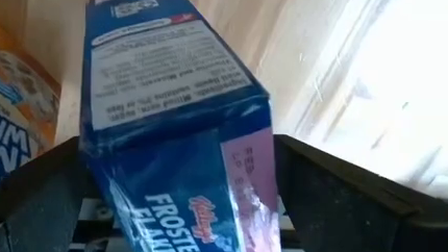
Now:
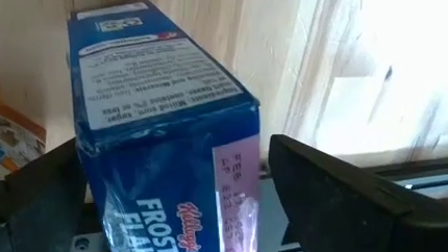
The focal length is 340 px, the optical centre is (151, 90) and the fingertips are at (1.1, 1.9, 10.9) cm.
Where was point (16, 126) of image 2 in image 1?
[35, 75]
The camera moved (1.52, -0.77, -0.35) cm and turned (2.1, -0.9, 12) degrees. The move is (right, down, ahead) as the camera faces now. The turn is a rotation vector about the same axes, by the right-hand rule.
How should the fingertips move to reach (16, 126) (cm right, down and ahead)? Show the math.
In image 1: (35, 75)
Lens distortion: small
Without the rotation = (35, 75) rotated by (-2.1, 0.9, -12) degrees = (42, 111)
Shift in x = 42 - 16 = 26 px
Pixels from centre = 42 - 151 = -109 px
Depth = (focal length × move right - pixels from centre × move ahead) / shift = (340 × 1.52 - (-109) × (-0.35)) / 26 = (516.8 - 38.15) / 26 = 478.65 / 26 = 18.4 cm
Right of the camera = (x - centre x) × depth / focal length = (16 - 151) × 18.4 / 340 = -7.3 cm
Down from the camera = (y - centre y) × depth / focal length = (126 - 90) × 18.4 / 340 = 1.9 cm
Offset = (right, down, depth) - fingertips = (-7.3, 1.9, 18.4) - (1.1, 1.9, 10.9) = (-8.4, 0.0, 7.5) cm
Would the fingertips close on that exact spot? no
